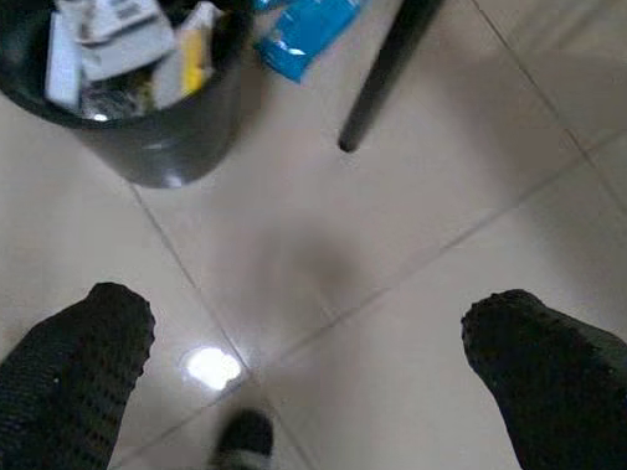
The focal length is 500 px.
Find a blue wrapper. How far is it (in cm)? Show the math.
Position in the image: (318, 16)
Edge pixels: (293, 2), (334, 38)
Apparent span = √((334 - 293)² + (38 - 2)²) = 55 px
True span ≈ 7.5 cm
Distance from the camera = focal length · true span / apparent span = 500 · 7.5 / 55 = 68.2 cm
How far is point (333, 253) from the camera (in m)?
0.69
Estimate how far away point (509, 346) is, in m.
0.09
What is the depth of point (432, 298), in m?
0.68
